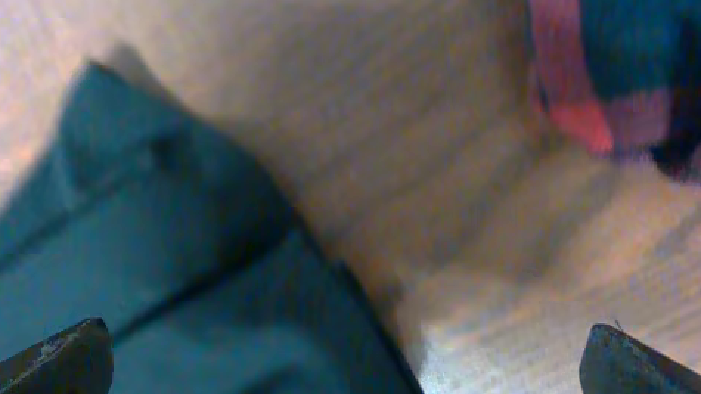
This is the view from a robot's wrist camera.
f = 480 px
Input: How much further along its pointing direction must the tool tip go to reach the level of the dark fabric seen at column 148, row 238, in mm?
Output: 65 mm
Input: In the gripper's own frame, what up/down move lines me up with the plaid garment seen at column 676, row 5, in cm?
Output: Up: 6.5 cm
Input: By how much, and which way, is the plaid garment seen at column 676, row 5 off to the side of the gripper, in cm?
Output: Right: 6.6 cm
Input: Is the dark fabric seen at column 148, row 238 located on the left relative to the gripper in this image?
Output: Yes
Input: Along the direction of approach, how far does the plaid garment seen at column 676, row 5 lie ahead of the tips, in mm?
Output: 30 mm
